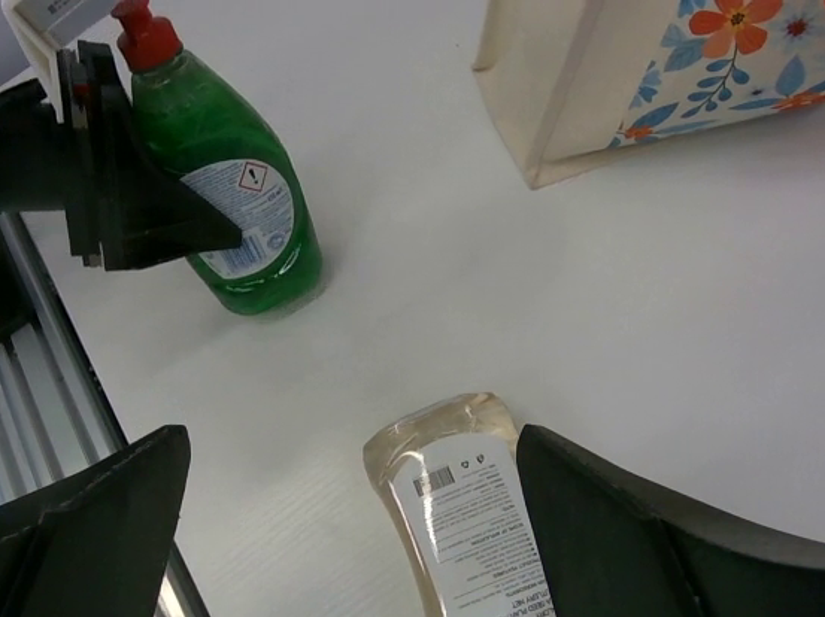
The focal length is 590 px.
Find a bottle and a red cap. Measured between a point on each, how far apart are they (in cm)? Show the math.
Bottle: pixel (200, 130), depth ≈ 31.2 cm
Red cap: pixel (148, 40), depth ≈ 28.7 cm
Gap across the image ≈ 4.0 cm
Depth gap = 31.2 − 28.7 = 2.5 cm
Distance = √(gap across the image² + depth gap²) = √(4.0² + 2.5²) = 4.7 cm
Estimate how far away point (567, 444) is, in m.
0.126
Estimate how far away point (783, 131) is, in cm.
41.2
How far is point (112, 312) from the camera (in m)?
0.497
